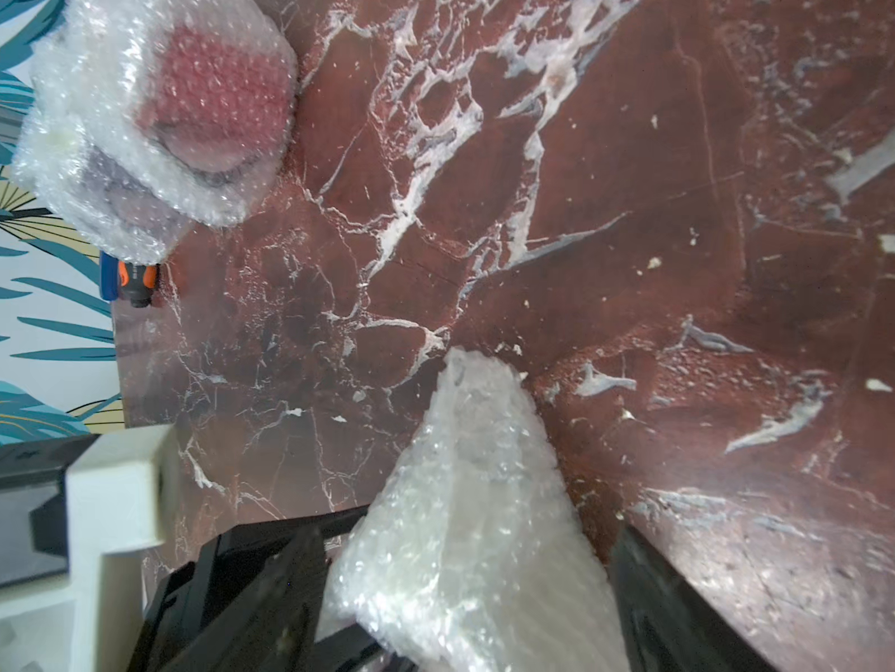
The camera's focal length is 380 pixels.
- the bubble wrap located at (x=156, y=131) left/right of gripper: left
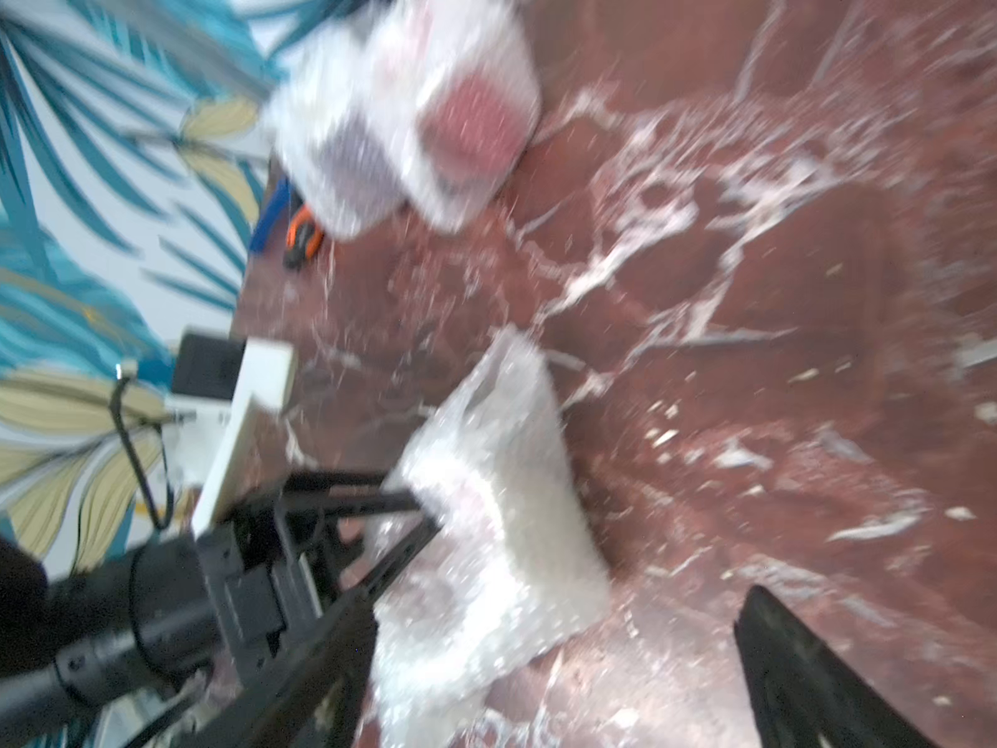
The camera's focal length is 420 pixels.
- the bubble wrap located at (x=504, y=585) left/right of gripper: left
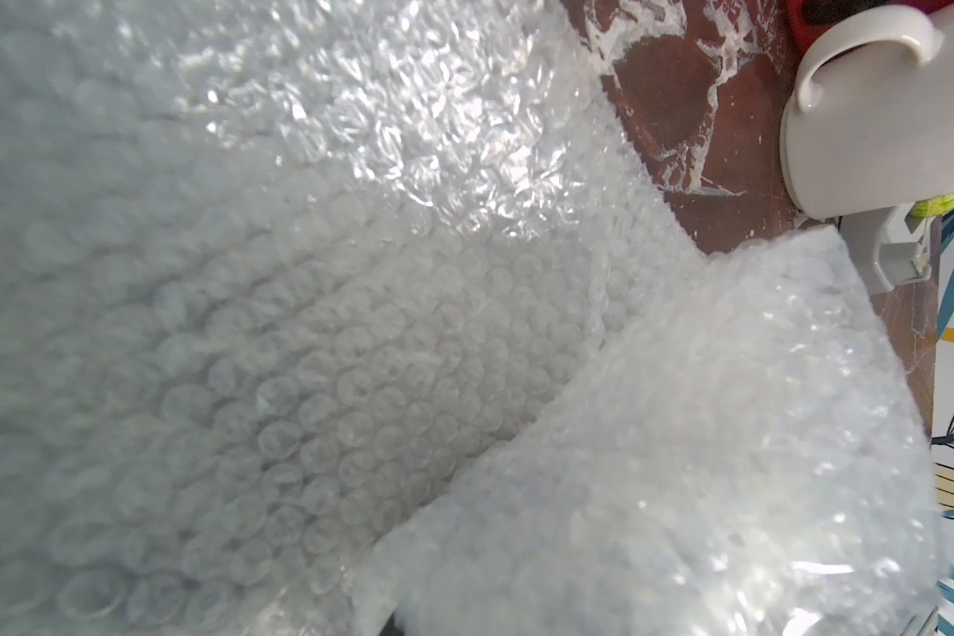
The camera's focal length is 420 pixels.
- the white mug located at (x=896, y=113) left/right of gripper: right
